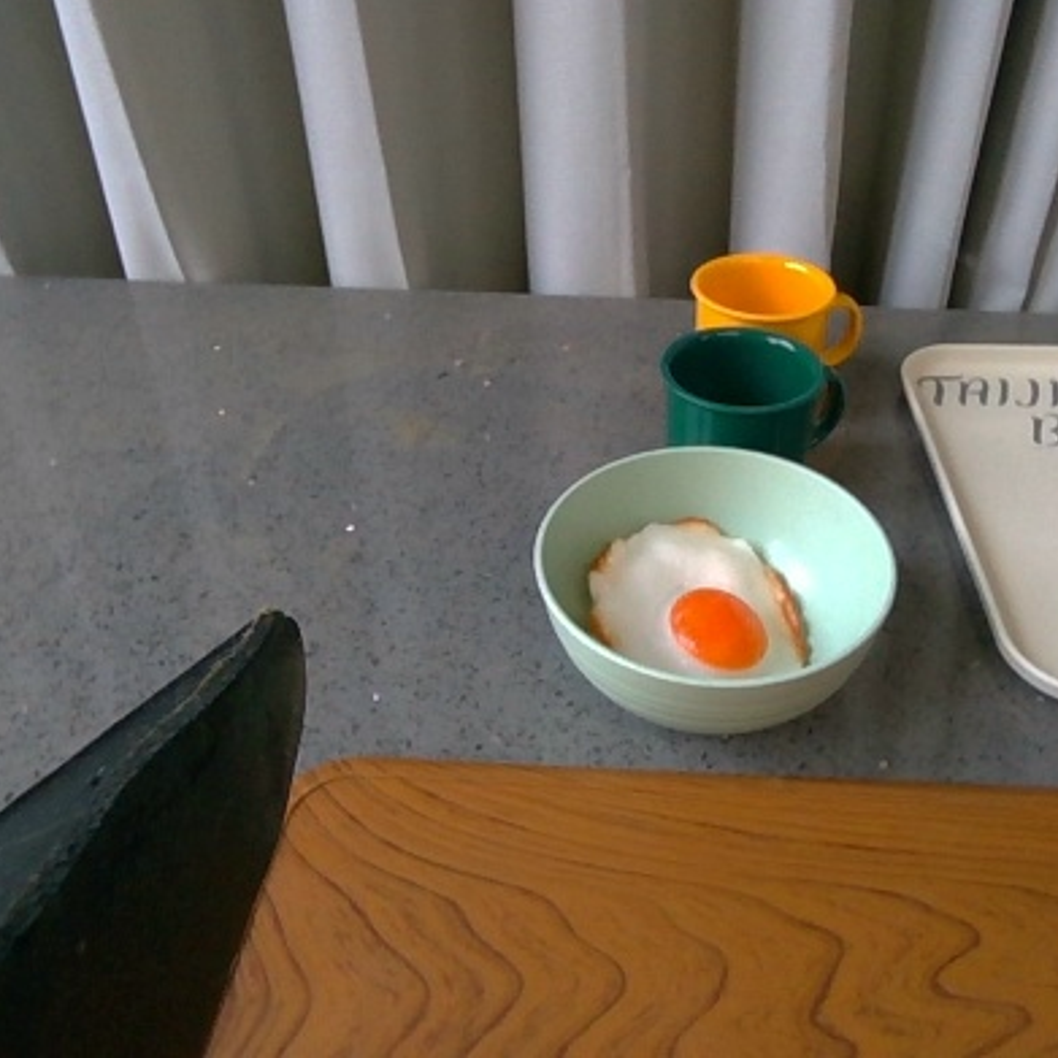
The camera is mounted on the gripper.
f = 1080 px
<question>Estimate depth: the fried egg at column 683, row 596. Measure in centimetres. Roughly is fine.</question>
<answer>41</answer>
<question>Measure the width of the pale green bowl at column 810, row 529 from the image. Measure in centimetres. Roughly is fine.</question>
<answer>13</answer>
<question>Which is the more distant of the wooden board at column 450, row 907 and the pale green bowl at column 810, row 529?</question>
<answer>pale green bowl</answer>
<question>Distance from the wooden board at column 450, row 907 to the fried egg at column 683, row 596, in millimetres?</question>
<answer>142</answer>
